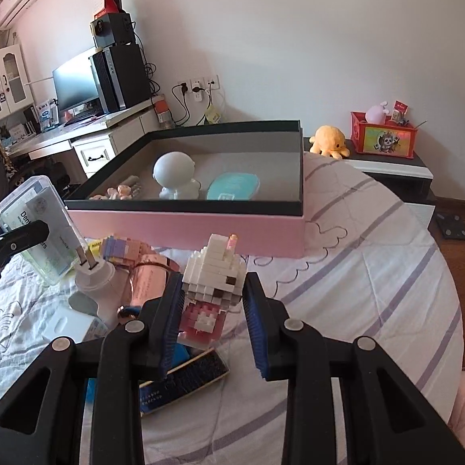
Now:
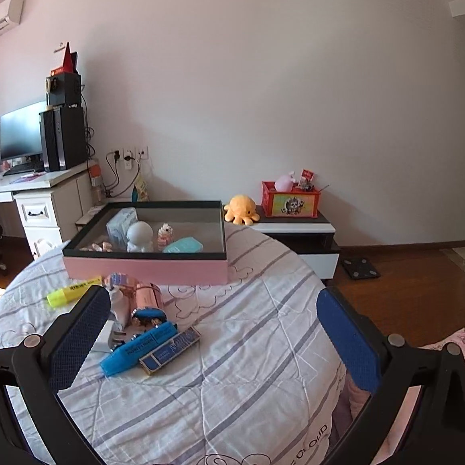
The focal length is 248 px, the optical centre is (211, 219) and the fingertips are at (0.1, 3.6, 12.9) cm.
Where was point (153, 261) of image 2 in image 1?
[185, 215]
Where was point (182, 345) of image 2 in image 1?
[187, 385]
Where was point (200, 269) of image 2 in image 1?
[258, 230]
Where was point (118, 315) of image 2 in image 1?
[102, 309]
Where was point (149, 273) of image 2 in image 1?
[181, 233]
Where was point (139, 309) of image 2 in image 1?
[131, 306]
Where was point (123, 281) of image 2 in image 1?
[120, 251]
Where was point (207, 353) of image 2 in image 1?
[233, 404]
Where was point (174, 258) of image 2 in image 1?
[219, 211]
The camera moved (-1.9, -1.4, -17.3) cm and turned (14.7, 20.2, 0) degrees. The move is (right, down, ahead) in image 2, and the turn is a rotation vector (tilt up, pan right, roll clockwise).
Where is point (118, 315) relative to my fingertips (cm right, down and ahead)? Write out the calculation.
Same point in image 1: (102, 309)
Lens distortion: large, but it mostly cancels out here
Corrected for the turn = (102, 309) rotated by (-14.7, -20.2, 0) degrees = (-64, 435)
Parallax in x = -64 − 118 = -182 px
Pixels from centre = -64 − 211 = -275 px
Depth = (focal length × move right − pixels from centre × move ahead) / parallax = (248 × (-1.9) − (-275) × (-17.3)) / (-182) = (-471.2 − 4757.5) / (-182) = -5228.7 / (-182) = 28.7 cm
Right of the camera ≈ -12.0 cm
Down from the camera ≈ 12.5 cm
From the fingertips = (right, down, depth) − fingertips = (-12.0, 12.5, 28.7) − (0.1, 3.6, 12.9) = (-12.1, 8.9, 15.8) cm
Between the fingers? no
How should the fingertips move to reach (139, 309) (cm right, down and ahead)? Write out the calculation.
Same point in image 1: (131, 306)
Lens distortion: large, but it mostly cancels out here
Corrected for the turn = (131, 306) rotated by (-14.7, -20.2, 0) degrees = (-9, 420)
Parallax in x = -9 − 139 = -148 px
Pixels from centre = -9 − 211 = -220 px
Depth = (focal length × move right − pixels from centre × move ahead) / parallax = (248 × (-1.9) − (-220) × (-17.3)) / (-148) = (-471.2 − 3806) / (-148) = -4277.2 / (-148) = 28.9 cm
Right of the camera ≈ -9.0 cm
Down from the camera ≈ 11.5 cm
From the fingertips = (right, down, depth) − fingertips = (-9.0, 11.5, 28.9) − (0.1, 3.6, 12.9) = (-9.1, 7.9, 16.0) cm
Between the fingers? no
